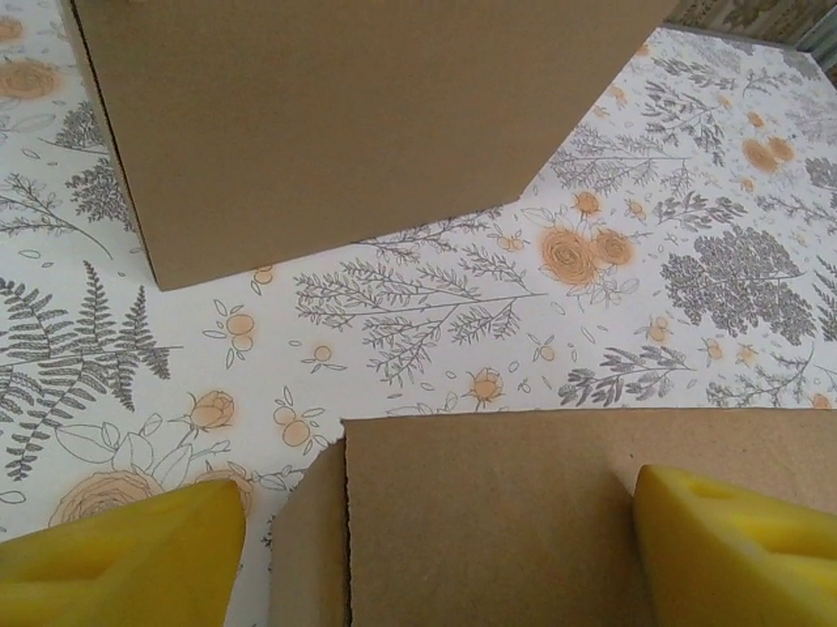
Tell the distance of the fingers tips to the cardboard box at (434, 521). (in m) approx 0.010 m
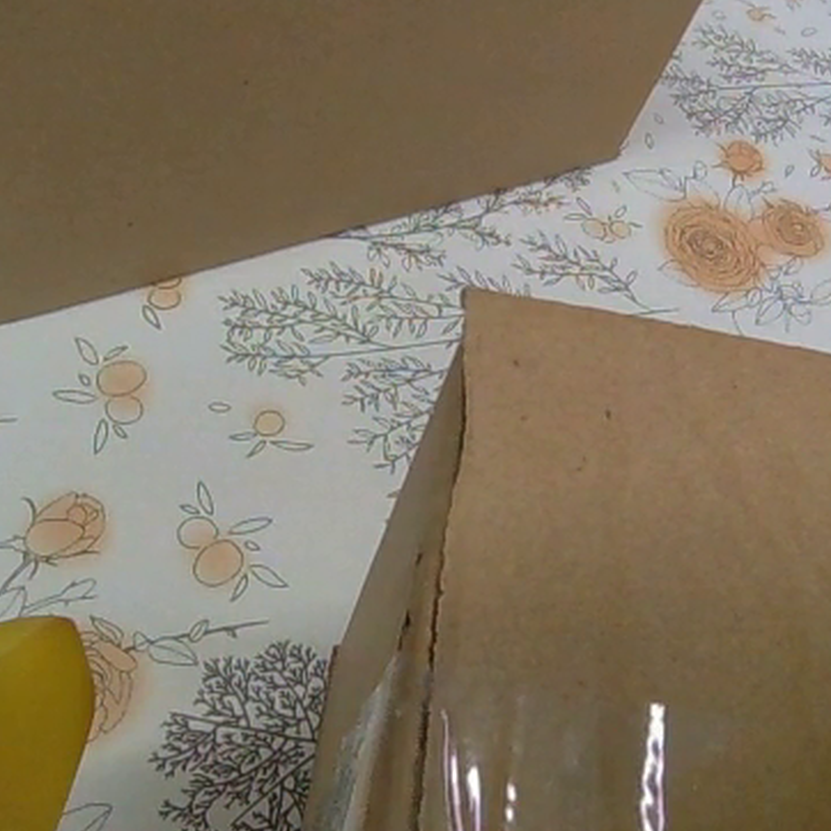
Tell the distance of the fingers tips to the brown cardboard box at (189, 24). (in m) approx 0.161 m
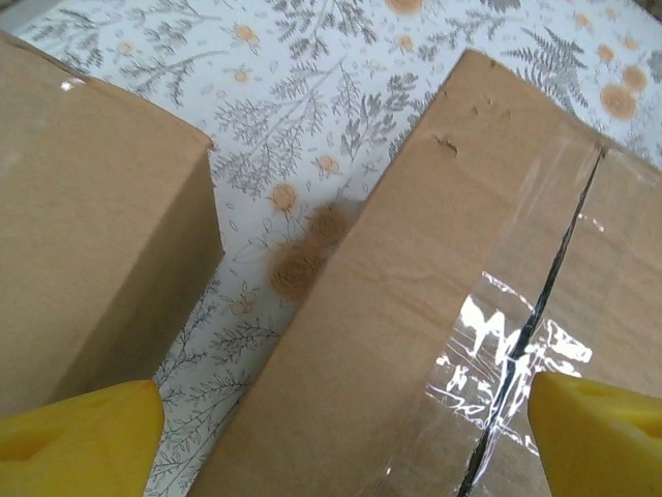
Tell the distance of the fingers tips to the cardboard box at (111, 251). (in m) approx 0.078 m
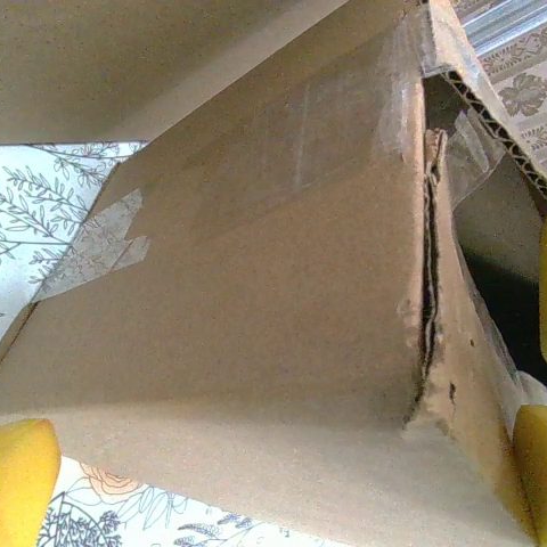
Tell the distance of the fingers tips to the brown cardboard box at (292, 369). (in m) approx 0.027 m
